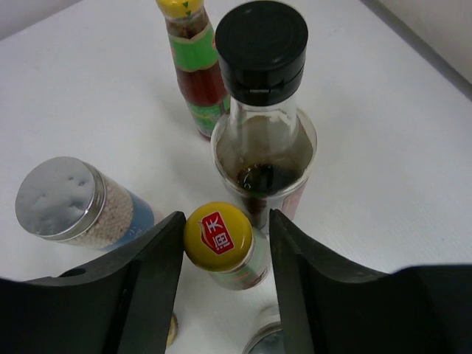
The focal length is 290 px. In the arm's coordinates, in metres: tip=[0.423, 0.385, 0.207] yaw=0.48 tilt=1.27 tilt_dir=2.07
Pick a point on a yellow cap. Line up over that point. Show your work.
Yellow cap: pixel (218, 230)
Spot straight below the gripper: (227, 216)
Gap right in the image ≈ -0.002 m
Gap up in the image ≈ -0.010 m
Image right, in the arm's axes = (cos(yaw), sin(yaw)) = (cos(0.48), sin(0.48)) = (0.887, 0.462)
Image up, in the arm's axes = (-sin(yaw), cos(yaw)) = (-0.462, 0.887)
Move = gap right × image right + gap up × image up = -0.002 × (0.887, 0.462) + (-0.010) × (-0.462, 0.887) = (0.003, -0.010) m
New position = tip + move = (0.423, 0.385) + (0.003, -0.010) = (0.426, 0.375) m
Length of the move = √(0.003² + (-0.010)²) = 0.010 m
Already lined up (within 0.02 m)? 0.010 < 0.02, so yes
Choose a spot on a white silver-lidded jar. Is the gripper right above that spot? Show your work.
White silver-lidded jar: pixel (266, 341)
Spot straight below the gripper: (227, 216)
Gap right in the image ≈ 0.018 m
Gap up in the image ≈ -0.060 m
Image right, in the arm's axes = (cos(yaw), sin(yaw)) = (cos(0.48), sin(0.48)) = (0.887, 0.462)
Image up, in the arm's axes = (-sin(yaw), cos(yaw)) = (-0.462, 0.887)
Move = gap right × image right + gap up × image up = 0.018 × (0.887, 0.462) + (-0.060) × (-0.462, 0.887) = (0.044, -0.045) m
New position = tip + move = (0.423, 0.385) + (0.044, -0.045) = (0.467, 0.340) m
Length of the move = √(0.044² + (-0.045)²) = 0.063 m
Lined up (within 0.02 m)? 0.063 ≥ 0.02, so no
